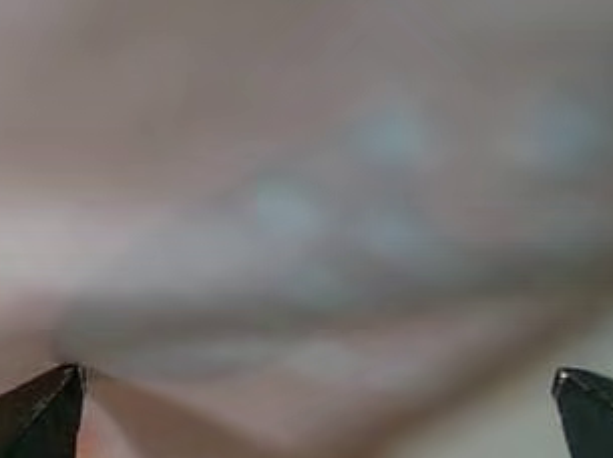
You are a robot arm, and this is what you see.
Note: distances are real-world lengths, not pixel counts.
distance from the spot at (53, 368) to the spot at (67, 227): 2 cm
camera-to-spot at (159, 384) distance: 10 cm
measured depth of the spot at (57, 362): 10 cm
